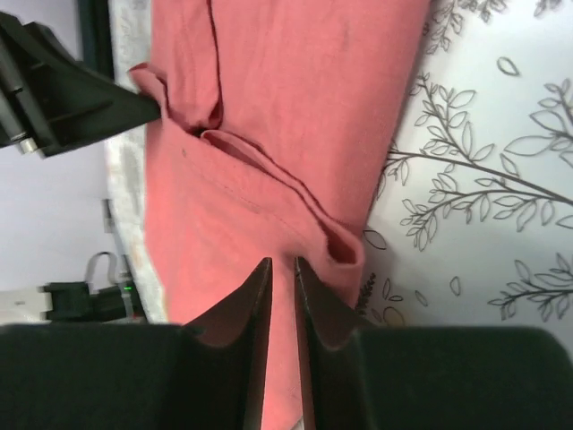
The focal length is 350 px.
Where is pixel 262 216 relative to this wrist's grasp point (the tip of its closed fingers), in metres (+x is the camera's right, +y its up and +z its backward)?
(-0.010, 0.020, -0.019)

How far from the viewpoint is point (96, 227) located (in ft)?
2.816

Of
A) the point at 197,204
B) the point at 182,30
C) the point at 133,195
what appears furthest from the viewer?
the point at 133,195

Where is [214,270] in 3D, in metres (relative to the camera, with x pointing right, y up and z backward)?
(-0.046, -0.033, -0.226)

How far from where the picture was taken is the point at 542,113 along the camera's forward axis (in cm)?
7.2

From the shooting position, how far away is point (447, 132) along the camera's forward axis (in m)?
0.090

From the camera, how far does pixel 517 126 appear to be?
0.076m

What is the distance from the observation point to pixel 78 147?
284 mm

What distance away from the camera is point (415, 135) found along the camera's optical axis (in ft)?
0.322

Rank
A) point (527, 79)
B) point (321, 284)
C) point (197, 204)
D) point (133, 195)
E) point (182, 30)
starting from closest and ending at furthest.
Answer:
point (527, 79), point (321, 284), point (182, 30), point (197, 204), point (133, 195)

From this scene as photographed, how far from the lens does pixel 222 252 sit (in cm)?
21.4

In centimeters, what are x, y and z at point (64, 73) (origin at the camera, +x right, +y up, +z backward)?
(-16.6, 10.9, -26.0)

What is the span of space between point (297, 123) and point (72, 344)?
0.116 metres

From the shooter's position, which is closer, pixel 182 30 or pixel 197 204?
pixel 182 30

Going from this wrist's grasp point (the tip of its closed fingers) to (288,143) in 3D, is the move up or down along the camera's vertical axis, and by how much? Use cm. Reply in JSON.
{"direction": "up", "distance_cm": 5.0}

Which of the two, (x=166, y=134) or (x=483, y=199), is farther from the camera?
(x=166, y=134)

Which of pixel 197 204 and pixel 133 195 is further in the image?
pixel 133 195

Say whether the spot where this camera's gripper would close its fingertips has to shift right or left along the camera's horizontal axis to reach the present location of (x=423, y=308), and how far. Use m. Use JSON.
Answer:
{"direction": "right", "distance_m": 0.042}

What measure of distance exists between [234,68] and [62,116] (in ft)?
0.565

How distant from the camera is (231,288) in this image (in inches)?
8.21

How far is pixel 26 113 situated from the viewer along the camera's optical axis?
0.255 meters

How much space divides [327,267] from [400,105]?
59 mm

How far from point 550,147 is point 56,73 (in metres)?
0.308

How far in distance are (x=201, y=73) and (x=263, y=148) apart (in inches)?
2.99

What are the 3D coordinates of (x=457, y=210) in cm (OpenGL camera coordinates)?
(4.4, 0.2, -9.0)

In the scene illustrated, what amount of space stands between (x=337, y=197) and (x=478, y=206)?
46mm

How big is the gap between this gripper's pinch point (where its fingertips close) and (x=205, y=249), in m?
0.101
